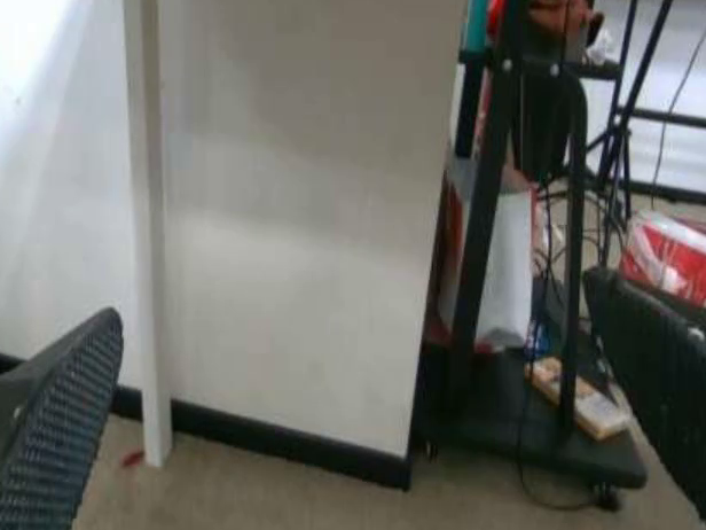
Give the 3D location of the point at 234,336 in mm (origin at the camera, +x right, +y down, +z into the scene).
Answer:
(-208, 95, 960)

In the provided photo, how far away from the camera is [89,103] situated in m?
0.872

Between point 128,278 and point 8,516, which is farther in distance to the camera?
point 128,278

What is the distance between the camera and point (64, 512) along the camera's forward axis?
0.091m

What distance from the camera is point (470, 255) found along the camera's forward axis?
1.000 m

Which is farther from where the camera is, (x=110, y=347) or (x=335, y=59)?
(x=335, y=59)

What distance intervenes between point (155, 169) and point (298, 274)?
0.260 m

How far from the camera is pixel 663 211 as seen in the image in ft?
9.122

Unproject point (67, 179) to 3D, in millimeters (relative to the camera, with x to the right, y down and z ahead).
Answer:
(-490, -109, 914)

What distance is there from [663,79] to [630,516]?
217.9cm

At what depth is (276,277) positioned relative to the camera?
3.017 ft

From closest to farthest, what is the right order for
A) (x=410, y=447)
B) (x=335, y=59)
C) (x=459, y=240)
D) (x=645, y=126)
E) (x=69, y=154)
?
(x=335, y=59)
(x=69, y=154)
(x=410, y=447)
(x=459, y=240)
(x=645, y=126)

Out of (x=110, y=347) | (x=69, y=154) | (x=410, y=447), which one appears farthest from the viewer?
(x=410, y=447)

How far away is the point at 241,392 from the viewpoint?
99.1 cm

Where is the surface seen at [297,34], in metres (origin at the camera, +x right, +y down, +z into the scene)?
(-0.082, -0.251, 0.810)

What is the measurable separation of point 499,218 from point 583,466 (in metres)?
0.362

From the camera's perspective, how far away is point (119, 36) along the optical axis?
0.838 metres

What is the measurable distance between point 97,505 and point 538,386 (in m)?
0.852

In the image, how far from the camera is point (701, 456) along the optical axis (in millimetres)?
89

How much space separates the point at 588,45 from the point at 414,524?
671mm

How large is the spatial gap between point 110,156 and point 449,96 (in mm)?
548

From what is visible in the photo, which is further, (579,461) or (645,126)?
(645,126)

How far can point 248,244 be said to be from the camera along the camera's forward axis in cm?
90.9
